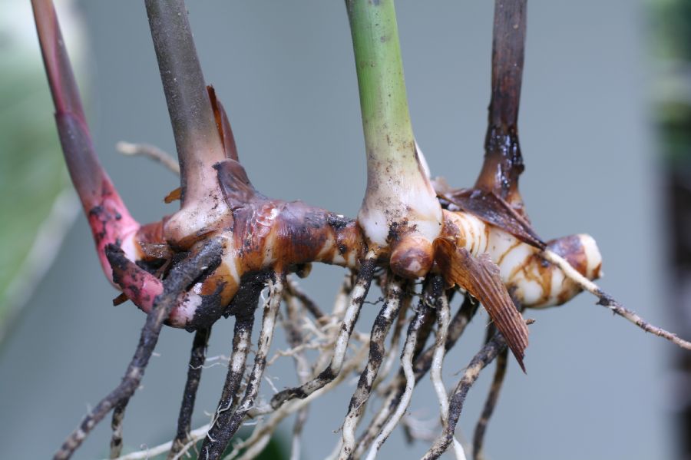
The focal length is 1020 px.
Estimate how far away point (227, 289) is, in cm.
26.1
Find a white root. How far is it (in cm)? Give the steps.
Pixel: (440, 357)
Opposite edges: (441, 294), (441, 425)
Size in pixels = 425 - 294 = 131 px
Physical size ≈ 3.5 cm
Distance from the camera = focal length * physical size / size in pixels = 1020 * 3.5 / 131 = 27.3 cm
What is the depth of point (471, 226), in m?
0.277
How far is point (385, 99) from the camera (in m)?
0.259
